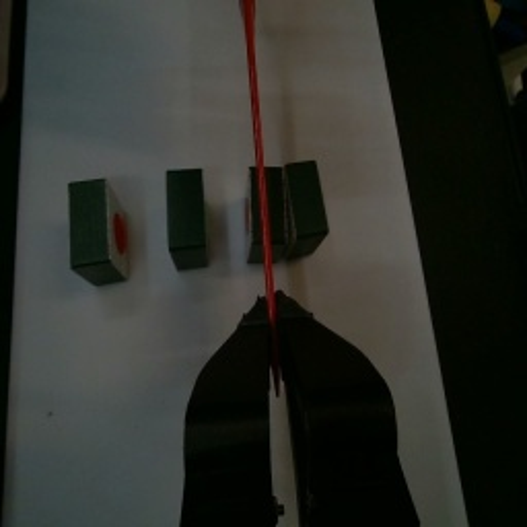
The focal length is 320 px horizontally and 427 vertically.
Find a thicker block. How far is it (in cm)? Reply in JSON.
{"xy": [307, 227], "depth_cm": 16.8}
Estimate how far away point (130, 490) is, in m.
0.173
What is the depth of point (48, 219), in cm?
19.2
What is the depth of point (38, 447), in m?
0.172
